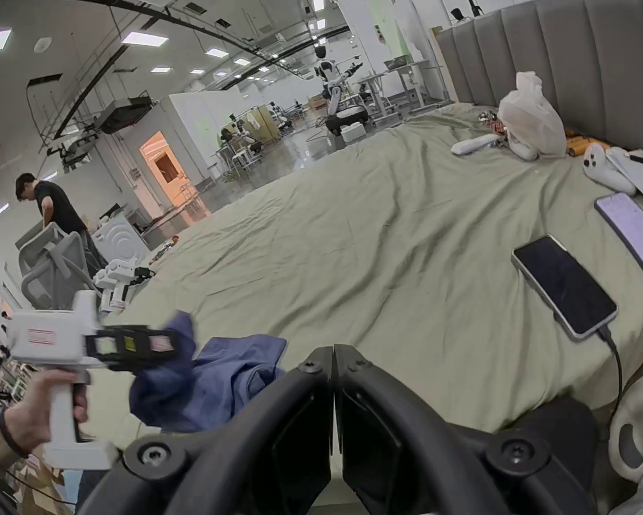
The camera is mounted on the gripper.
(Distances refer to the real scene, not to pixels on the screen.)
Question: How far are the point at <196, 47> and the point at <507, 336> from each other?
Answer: roughly 861.8 cm

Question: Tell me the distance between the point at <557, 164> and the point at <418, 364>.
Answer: roughly 48.5 cm

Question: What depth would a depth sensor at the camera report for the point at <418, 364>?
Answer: roughly 24.6 cm

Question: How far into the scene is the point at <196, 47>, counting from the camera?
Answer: roughly 507.9 cm

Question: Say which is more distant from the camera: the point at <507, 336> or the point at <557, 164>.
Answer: the point at <557, 164>

